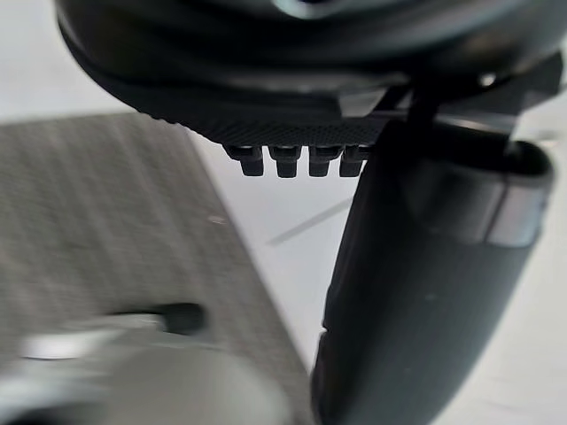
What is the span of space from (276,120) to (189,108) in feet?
0.068

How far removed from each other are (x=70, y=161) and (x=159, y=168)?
167mm

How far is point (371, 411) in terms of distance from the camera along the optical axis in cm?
6.3

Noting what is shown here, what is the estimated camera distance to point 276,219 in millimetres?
523

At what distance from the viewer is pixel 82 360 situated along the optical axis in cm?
19.9

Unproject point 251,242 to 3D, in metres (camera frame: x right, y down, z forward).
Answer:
(-0.113, 0.045, 0.640)

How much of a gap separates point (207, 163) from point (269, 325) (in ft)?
1.481

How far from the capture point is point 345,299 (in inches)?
2.45

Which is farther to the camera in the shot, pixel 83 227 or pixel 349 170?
pixel 83 227

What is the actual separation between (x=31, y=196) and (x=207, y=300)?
391mm

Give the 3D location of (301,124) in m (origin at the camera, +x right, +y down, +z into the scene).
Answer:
(0.001, -0.025, 0.066)

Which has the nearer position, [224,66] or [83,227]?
[224,66]

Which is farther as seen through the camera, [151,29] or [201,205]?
[201,205]

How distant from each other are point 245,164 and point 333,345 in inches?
4.01

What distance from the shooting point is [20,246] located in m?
0.454

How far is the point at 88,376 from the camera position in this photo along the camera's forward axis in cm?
18.8

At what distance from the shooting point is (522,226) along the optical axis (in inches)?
1.70

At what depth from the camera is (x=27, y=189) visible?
48.1cm

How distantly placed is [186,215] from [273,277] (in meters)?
0.261

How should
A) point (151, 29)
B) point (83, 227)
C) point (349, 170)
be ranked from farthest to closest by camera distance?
point (83, 227), point (349, 170), point (151, 29)

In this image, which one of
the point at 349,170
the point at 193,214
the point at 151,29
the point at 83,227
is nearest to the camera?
the point at 151,29

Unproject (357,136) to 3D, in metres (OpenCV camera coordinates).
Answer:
(0.016, -0.023, 0.071)

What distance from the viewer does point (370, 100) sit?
5.3cm
